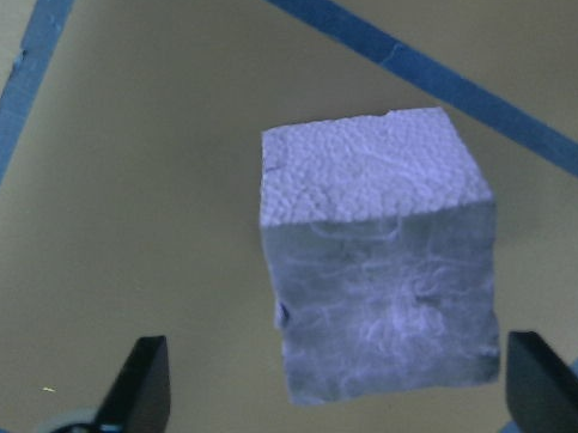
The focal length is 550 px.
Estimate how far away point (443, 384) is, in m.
0.15
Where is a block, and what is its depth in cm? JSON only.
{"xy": [378, 202], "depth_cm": 13.6}
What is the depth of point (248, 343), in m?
0.23
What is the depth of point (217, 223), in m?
0.20
